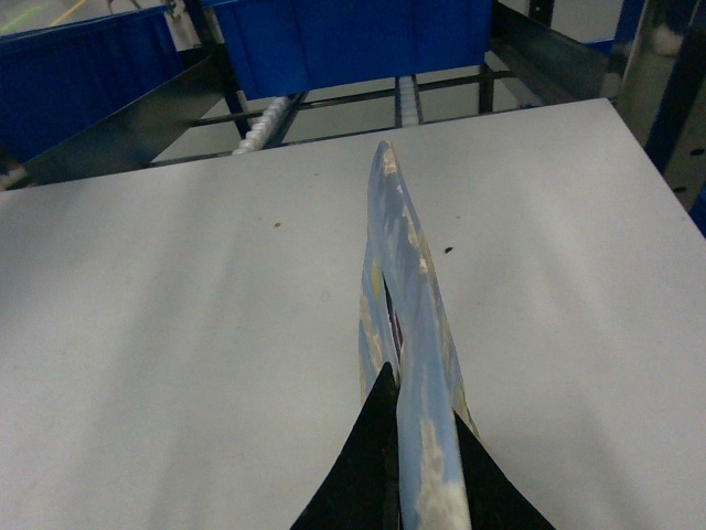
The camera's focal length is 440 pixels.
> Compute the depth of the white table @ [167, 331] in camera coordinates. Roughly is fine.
0.29 metres.
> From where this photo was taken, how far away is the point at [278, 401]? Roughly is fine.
0.24 metres.
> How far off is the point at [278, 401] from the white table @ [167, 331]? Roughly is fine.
0.10 metres.
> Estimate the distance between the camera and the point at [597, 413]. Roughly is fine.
0.20 metres.
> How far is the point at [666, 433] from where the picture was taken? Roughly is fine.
0.19 metres.
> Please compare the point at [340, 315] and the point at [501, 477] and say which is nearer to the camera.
The point at [501, 477].
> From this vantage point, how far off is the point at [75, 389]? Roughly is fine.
0.27 metres.
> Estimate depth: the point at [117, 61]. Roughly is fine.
0.83 metres.
